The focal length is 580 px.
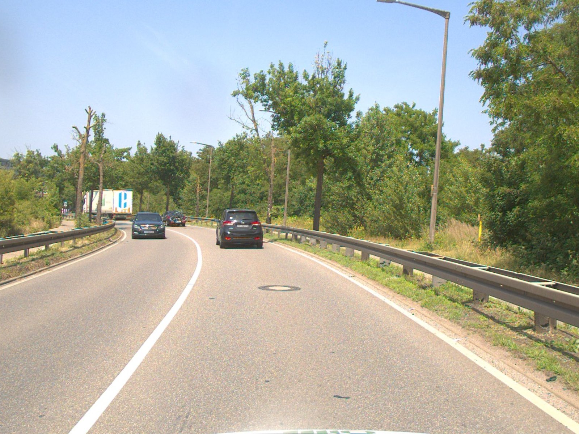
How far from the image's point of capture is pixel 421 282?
11410 mm

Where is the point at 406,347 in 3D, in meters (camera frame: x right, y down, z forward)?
(1.34, 1.42, 6.70)

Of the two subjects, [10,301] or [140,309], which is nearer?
[140,309]

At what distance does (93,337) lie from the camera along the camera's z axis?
7.22m

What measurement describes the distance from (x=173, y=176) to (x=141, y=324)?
65.3 metres

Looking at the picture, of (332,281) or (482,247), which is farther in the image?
(482,247)

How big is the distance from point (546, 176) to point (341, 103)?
13421 mm

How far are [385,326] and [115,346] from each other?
3.47m

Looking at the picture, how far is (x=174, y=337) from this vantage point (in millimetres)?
7200

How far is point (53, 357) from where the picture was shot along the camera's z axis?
6.19m

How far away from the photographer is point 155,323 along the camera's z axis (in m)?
7.96

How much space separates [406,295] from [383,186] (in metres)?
23.5

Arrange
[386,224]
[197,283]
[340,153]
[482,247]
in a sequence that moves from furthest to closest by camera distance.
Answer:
1. [386,224]
2. [340,153]
3. [482,247]
4. [197,283]

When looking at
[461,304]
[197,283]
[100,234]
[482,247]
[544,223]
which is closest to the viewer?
[461,304]

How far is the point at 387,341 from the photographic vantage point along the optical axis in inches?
273

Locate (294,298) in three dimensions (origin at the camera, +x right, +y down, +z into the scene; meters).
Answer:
(0.08, 1.36, 10.19)

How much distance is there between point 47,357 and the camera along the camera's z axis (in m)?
6.18

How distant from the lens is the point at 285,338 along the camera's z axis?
706 cm

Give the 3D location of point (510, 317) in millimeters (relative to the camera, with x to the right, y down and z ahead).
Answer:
(2887, 1256, 7591)

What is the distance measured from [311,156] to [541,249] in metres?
12.8

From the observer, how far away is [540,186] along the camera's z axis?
14.9 metres

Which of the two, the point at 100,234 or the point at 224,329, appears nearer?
the point at 224,329

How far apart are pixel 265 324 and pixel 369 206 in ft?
89.8
